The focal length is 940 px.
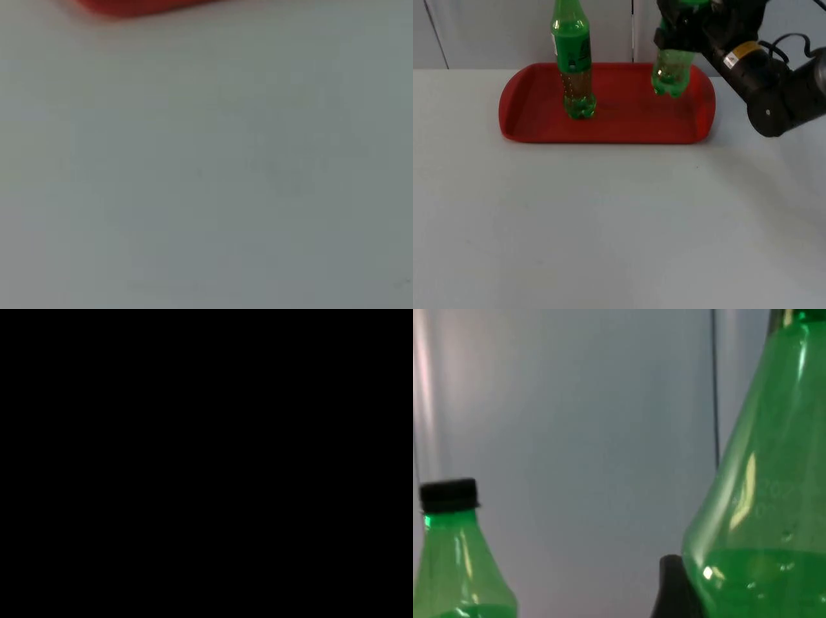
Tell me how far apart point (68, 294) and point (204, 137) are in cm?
12.1

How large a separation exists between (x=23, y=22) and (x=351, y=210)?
9.36 inches

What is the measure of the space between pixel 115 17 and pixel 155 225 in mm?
161

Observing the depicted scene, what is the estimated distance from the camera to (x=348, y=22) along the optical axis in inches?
22.94

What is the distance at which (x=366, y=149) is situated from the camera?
1.694 feet

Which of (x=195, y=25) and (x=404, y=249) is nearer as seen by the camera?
(x=404, y=249)

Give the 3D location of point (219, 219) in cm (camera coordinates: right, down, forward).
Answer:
(0.7, 3.4, 48.6)

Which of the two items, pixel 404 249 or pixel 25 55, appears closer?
pixel 404 249

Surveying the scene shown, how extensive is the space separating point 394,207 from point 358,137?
0.050 meters

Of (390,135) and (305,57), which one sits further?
(305,57)

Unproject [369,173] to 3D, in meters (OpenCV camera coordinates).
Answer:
(0.088, 0.010, 0.505)

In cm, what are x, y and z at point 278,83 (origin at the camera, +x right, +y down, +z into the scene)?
(4.3, -4.2, 54.9)

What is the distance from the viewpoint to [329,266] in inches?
18.41

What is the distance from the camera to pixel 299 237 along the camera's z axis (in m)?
0.478

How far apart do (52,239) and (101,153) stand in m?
0.060

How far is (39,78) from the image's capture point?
55.1 centimetres

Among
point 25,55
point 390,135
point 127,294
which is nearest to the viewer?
point 127,294

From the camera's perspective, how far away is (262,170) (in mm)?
507

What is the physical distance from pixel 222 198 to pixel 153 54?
0.379 feet

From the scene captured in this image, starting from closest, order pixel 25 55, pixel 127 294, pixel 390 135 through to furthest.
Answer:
pixel 127 294
pixel 390 135
pixel 25 55

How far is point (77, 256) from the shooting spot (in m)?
0.472

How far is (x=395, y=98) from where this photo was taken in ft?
1.774

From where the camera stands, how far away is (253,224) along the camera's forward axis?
0.484 metres
